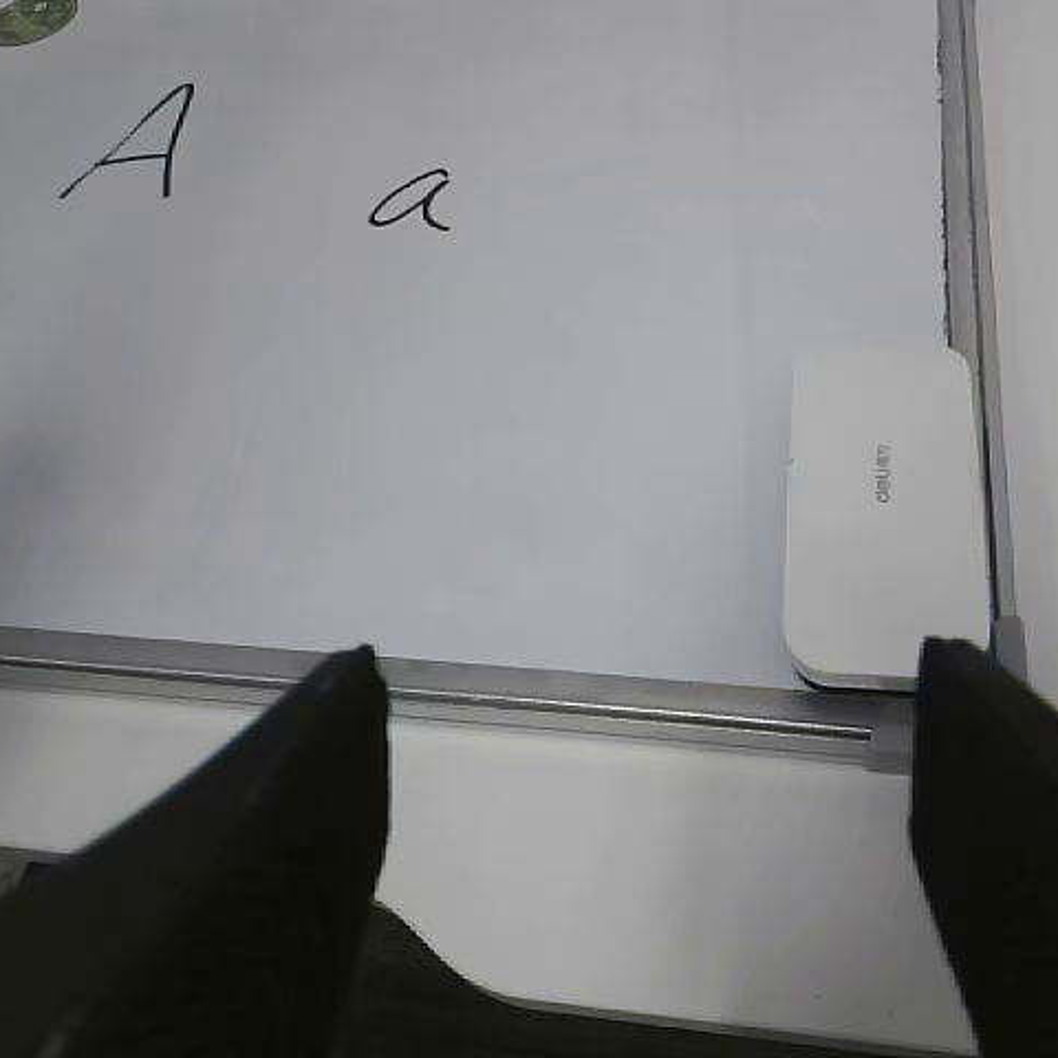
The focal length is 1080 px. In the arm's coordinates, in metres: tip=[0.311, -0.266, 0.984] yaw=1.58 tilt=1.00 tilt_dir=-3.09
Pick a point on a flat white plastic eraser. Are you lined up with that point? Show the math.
Flat white plastic eraser: at (889, 519)
Spot straight below the gripper: (694, 1004)
Offset right in the image ≈ 0.069 m
Offset up in the image ≈ 0.134 m
Image right, in the arm's axes = (cos(yaw), sin(yaw)) = (cos(1.58), sin(1.58)) = (-0.009, 1.000)
Image up, in the arm's axes = (-sin(yaw), cos(yaw)) = (-1.000, -0.009)
Move = offset right × image right + offset up × image up = 0.069 × (-0.009, 1.000) + 0.134 × (-1.000, -0.009) = (-0.135, 0.068) m
Target = tip + move = (0.311, -0.266) + (-0.135, 0.068) = (0.176, -0.198) m
Length of the move = √((-0.135)² + 0.068²) = 0.151 m
Lined up (within 0.02 m)? 0.151 ≥ 0.02, so no
